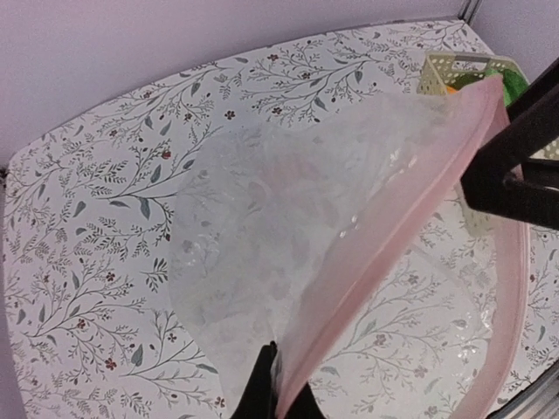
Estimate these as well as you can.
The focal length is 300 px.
Q: Which is nearer to the camera, would you say: point [324, 188] or point [286, 392]?
Options: point [324, 188] | point [286, 392]
A: point [286, 392]
Q: Which of point [62, 156] or point [187, 341] is the shorter distance from the camera?
Options: point [62, 156] | point [187, 341]
A: point [187, 341]
Q: What's the camera's distance to point [251, 337]?
Options: 66.2 centimetres | 32.7 centimetres
A: 32.7 centimetres
Q: Tell me the distance between the camera and point [335, 70].
Options: 73.2 centimetres | 30.4 centimetres | 47.1 centimetres | 19.6 centimetres
A: 47.1 centimetres
